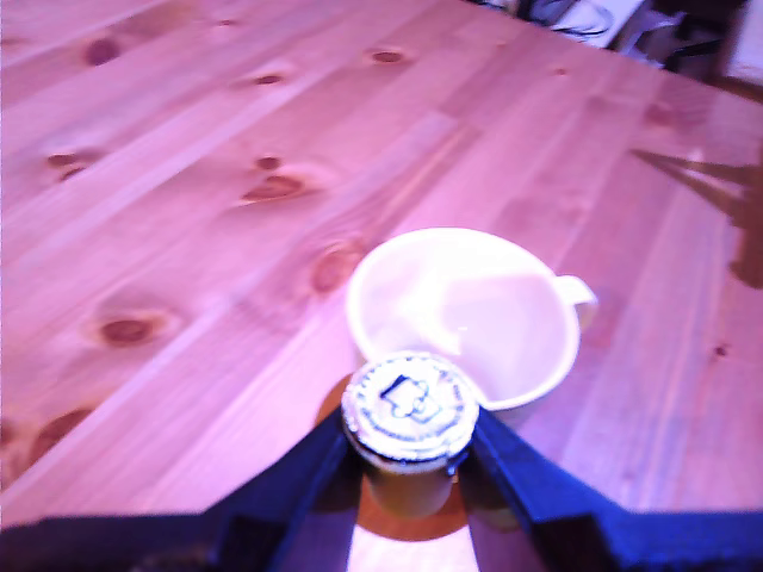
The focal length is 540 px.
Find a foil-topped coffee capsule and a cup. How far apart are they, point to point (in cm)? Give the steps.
Foil-topped coffee capsule: pixel (409, 405), depth ≈ 10.0 cm
Cup: pixel (459, 294), depth ≈ 24.0 cm
Difference across the image ≈ 3.5 cm
Depth difference = 24.0 - 10.0 = 14.0 cm
Total distance = sqrt(difference across the image^2 + depth difference^2) = sqrt(3.5^2 + 14.0^2) = 14.4 cm
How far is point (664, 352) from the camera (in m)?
0.293
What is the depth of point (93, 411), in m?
0.242
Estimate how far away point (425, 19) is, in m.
0.522
